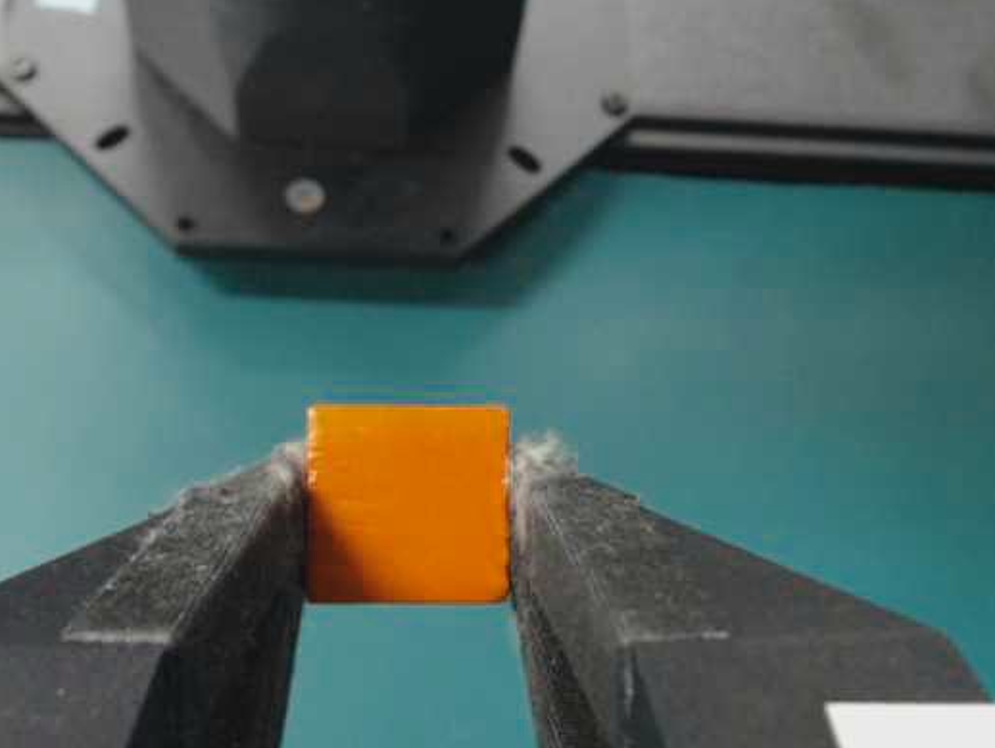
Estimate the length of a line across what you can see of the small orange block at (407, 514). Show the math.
Real size: about 2.4 cm
Edge pixels: (407, 601), (409, 406)
Size in the image = sqrt((409 - 407)^2 + (601 - 406)^2) = 195 px
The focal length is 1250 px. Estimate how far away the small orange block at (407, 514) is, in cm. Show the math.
Depth = focal length * real size / size in the image = 1250 * 2.4 / 195 = 15.4 cm
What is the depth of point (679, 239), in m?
0.380
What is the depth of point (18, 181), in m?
0.365
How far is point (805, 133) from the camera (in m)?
0.384
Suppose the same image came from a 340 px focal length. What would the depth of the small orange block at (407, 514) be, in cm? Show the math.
Depth = focal length * real size / size in the image = 340 * 2.4 / 195 = 4.2 cm
